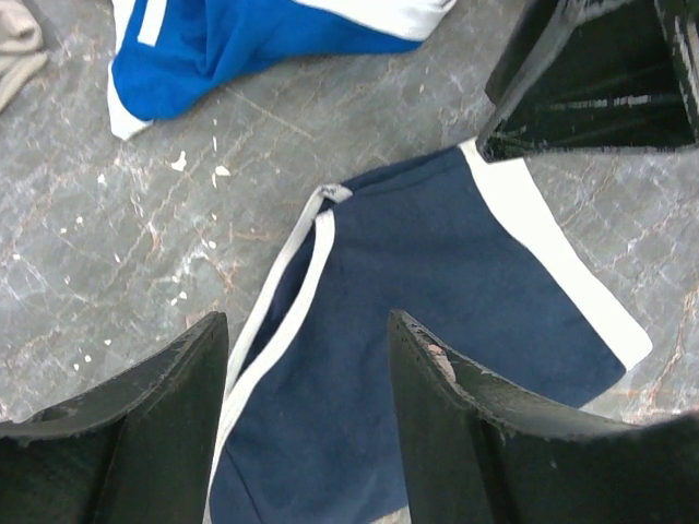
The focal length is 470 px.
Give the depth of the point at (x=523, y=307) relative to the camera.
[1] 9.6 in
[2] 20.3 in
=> [1] 9.6 in
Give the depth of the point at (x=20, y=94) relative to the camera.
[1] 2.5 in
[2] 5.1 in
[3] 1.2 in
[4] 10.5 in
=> [4] 10.5 in
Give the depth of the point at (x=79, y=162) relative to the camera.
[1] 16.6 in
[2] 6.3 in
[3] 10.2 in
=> [3] 10.2 in
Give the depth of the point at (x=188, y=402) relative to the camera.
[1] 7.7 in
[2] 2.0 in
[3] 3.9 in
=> [3] 3.9 in
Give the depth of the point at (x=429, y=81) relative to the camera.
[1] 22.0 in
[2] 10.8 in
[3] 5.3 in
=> [2] 10.8 in
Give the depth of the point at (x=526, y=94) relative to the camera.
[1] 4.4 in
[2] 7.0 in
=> [2] 7.0 in
